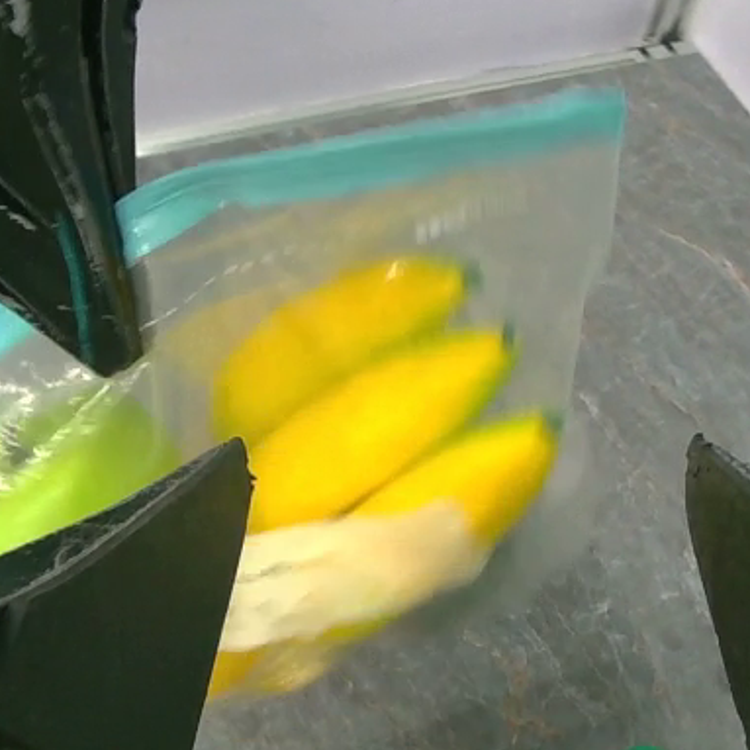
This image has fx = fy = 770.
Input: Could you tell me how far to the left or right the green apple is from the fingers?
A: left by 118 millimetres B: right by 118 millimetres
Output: A
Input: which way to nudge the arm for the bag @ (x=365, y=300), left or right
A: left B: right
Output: A
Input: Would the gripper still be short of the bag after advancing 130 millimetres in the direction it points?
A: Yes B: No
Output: B
